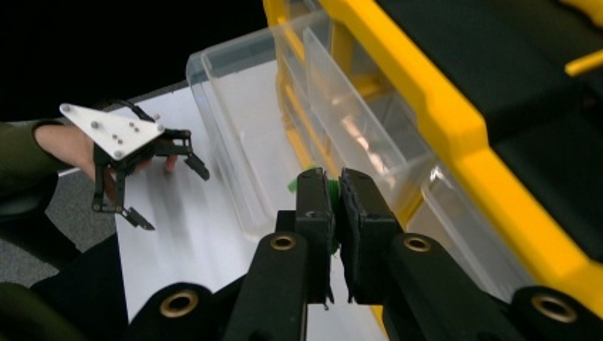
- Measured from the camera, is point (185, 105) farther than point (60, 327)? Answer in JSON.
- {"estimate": true}
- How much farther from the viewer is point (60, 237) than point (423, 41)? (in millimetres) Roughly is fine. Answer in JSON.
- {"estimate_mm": 428}
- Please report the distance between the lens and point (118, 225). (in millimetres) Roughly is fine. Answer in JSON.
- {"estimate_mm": 447}
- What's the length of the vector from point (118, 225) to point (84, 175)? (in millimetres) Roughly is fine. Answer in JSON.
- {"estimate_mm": 1085}
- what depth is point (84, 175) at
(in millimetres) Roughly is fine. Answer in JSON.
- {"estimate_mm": 1308}
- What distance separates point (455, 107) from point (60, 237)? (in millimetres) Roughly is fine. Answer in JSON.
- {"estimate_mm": 697}
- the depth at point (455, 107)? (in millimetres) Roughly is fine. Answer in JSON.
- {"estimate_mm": 126}
